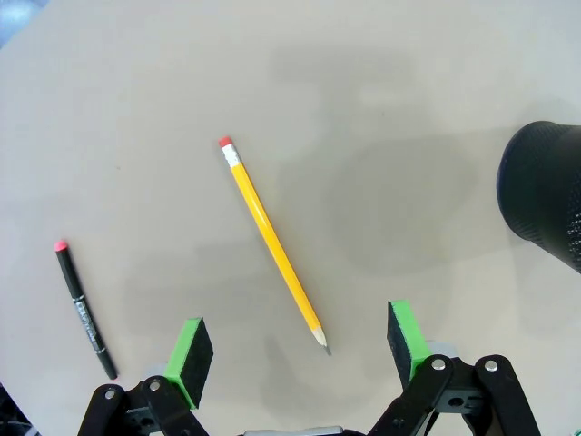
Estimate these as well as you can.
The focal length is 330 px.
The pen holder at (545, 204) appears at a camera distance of 13.0 cm.
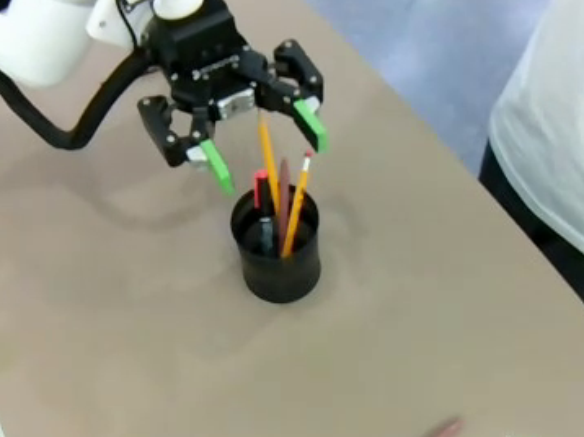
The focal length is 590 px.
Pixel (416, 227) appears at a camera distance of 64.3 cm.
